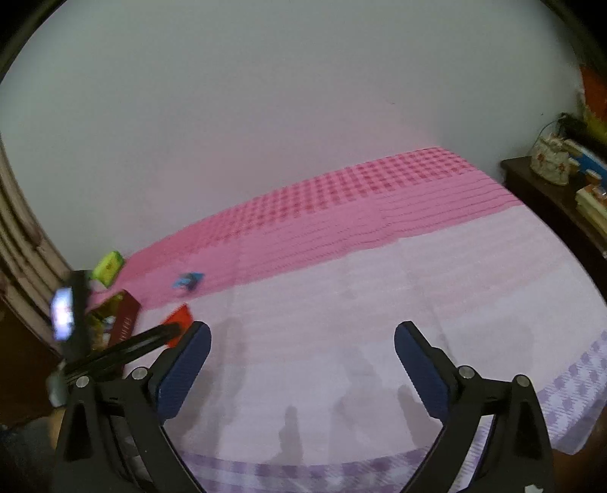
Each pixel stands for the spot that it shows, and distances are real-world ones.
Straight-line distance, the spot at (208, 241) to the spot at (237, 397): 36.4 centimetres.
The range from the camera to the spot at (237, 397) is 20.3 centimetres.
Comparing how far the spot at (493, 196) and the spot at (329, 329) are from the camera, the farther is the spot at (493, 196).
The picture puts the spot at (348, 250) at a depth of 31.1 centimetres.
